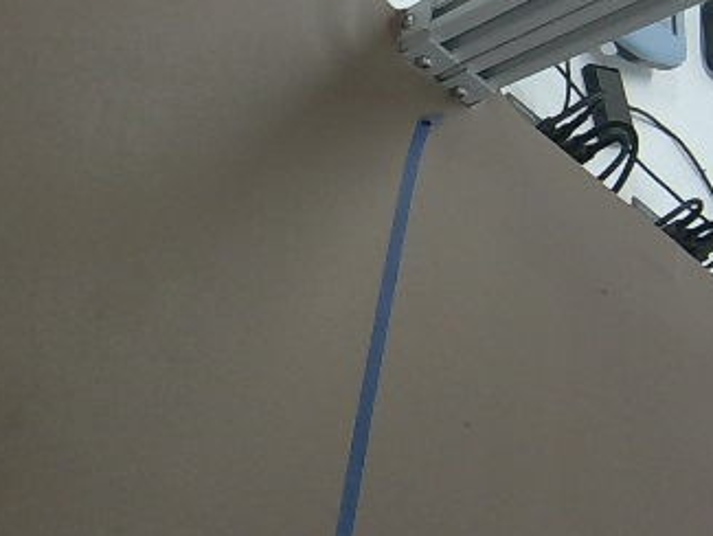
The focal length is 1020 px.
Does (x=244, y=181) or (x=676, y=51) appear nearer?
(x=244, y=181)

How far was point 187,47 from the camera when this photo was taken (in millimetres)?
480

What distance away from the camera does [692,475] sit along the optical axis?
0.711m

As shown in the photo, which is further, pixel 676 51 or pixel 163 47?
pixel 676 51

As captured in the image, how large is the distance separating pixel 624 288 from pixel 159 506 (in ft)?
1.300

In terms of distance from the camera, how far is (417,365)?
0.546 m

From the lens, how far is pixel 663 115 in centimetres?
103.5

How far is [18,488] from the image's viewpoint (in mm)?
374

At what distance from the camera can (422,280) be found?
56.3 cm

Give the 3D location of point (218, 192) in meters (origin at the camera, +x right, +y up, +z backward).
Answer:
(-0.065, 0.035, -0.473)

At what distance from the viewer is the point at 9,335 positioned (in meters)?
0.384

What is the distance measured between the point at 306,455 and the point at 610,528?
24.0cm

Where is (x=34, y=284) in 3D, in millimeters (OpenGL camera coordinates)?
(-128, -7, -396)

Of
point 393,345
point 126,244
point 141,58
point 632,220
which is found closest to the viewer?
point 126,244

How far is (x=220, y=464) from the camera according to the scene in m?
0.441

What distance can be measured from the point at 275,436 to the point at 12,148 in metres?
0.174

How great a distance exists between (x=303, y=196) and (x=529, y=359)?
0.604ft

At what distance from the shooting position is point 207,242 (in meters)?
0.463

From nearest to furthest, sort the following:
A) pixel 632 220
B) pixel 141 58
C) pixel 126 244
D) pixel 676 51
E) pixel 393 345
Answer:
1. pixel 126 244
2. pixel 141 58
3. pixel 393 345
4. pixel 632 220
5. pixel 676 51

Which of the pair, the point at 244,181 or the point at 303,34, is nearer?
the point at 244,181

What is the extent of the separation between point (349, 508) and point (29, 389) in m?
0.173

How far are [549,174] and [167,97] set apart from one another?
0.298 meters

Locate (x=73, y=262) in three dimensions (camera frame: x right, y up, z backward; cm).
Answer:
(-11.6, 0.2, -41.1)
